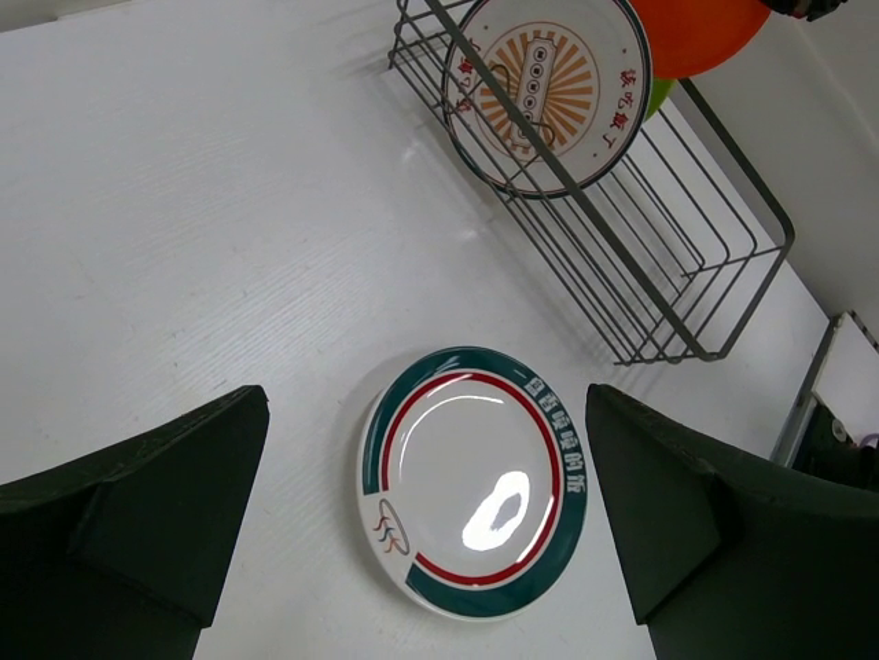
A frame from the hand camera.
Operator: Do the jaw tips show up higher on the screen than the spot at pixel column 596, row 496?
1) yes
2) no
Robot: 1) yes
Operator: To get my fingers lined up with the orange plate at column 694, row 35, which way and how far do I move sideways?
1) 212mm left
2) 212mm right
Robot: 2) 212mm right
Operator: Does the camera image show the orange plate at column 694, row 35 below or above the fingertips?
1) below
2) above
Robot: 2) above
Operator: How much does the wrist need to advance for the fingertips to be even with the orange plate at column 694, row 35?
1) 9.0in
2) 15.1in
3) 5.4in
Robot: 2) 15.1in
